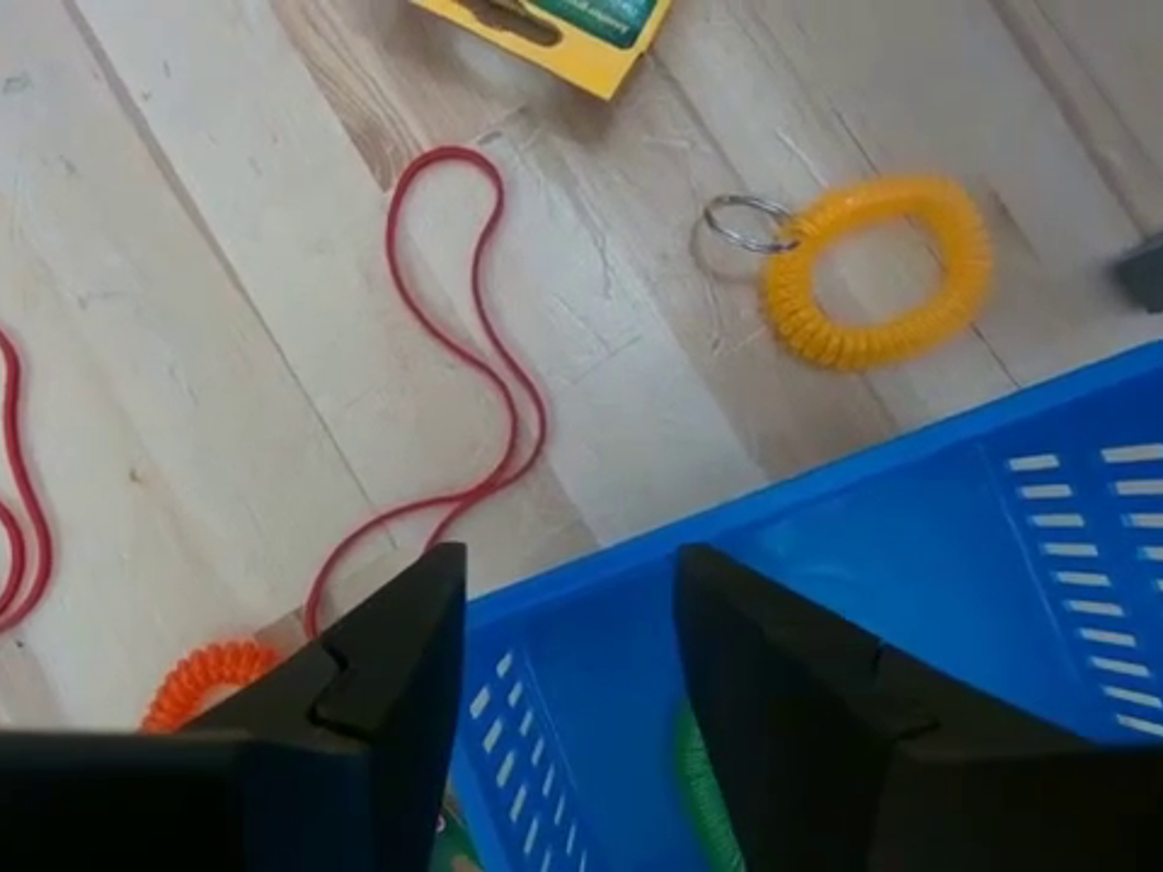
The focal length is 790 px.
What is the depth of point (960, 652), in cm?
19.2
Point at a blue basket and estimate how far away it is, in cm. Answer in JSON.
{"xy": [1038, 541], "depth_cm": 18.9}
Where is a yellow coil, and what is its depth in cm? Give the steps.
Location: (839, 347)
Edges: (764, 301), (990, 245)
Size in pixels = sqrt((990 - 764)^2 + (301 - 245)^2) = 233 px
True size ≈ 5.7 cm
Depth = focal length * true size / size in pixels = 790 * 5.7 / 233 = 19.3 cm
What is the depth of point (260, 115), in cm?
20.6
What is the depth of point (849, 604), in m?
0.19
